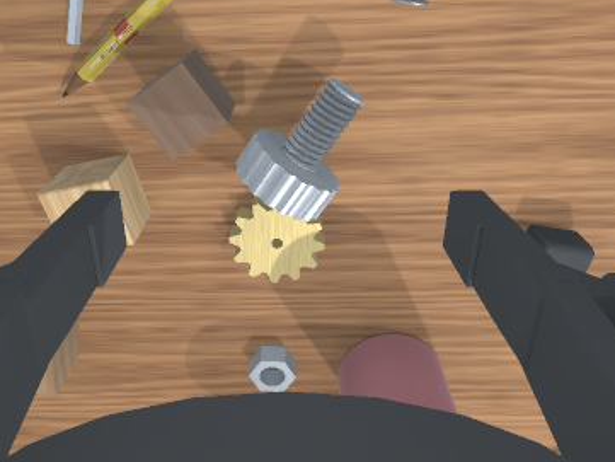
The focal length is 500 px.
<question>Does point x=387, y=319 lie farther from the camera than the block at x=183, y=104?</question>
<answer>yep</answer>
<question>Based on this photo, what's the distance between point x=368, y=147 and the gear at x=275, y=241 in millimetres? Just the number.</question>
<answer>73</answer>
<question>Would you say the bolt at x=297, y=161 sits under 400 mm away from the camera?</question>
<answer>yep</answer>
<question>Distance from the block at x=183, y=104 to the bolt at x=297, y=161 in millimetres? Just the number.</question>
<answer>56</answer>
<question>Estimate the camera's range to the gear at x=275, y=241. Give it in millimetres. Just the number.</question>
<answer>282</answer>
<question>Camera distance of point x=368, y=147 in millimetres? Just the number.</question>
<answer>261</answer>
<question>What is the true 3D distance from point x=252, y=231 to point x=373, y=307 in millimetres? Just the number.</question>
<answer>94</answer>
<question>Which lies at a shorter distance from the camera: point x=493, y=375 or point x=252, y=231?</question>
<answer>point x=252, y=231</answer>
